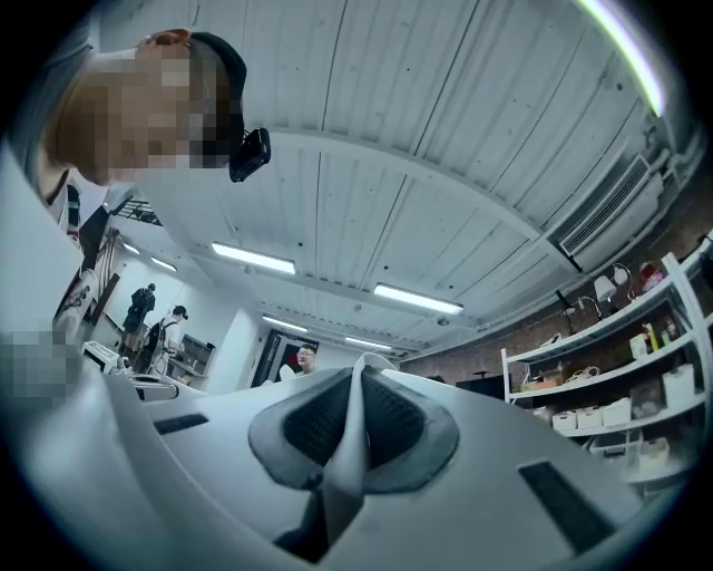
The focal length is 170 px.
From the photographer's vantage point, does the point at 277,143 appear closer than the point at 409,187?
Yes

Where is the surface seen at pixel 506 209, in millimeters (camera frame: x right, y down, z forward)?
(1197, -626, 1029)

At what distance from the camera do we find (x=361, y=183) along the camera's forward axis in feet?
4.403

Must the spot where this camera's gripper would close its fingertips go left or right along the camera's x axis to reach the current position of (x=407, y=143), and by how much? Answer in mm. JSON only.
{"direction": "right", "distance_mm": 372}

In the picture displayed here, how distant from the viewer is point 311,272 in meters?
2.647

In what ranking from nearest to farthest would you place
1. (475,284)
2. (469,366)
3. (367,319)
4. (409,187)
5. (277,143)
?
(277,143) < (409,187) < (475,284) < (469,366) < (367,319)

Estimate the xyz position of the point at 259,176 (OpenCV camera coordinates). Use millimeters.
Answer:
(-988, -1101, 1374)

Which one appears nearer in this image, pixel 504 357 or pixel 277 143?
pixel 277 143

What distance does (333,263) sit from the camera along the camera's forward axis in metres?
2.352

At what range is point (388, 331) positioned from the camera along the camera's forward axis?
430.1 centimetres

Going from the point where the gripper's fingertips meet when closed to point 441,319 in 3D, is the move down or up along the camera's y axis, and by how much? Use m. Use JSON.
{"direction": "down", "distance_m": 0.440}

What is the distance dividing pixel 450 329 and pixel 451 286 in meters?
1.749

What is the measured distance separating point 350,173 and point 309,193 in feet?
1.529

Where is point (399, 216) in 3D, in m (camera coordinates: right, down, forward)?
(0.405, -0.681, 1.553)

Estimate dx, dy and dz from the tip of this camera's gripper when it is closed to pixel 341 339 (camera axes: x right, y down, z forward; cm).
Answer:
(-48.4, 153.6, 482.1)

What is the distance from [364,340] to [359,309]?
1.248 m

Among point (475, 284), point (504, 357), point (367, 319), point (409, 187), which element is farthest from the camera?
point (367, 319)

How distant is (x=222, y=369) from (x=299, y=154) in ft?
14.121

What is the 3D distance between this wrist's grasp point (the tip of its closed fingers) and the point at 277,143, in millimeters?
1492

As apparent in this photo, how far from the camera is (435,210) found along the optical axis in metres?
1.405

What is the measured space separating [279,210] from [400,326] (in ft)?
10.993

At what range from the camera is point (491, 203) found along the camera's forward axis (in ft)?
3.353

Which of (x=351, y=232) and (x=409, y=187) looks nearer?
(x=409, y=187)

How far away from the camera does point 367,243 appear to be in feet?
6.314

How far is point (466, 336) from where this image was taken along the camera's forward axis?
120.52 inches

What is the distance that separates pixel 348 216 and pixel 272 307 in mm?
3708

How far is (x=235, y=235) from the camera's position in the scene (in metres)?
2.151
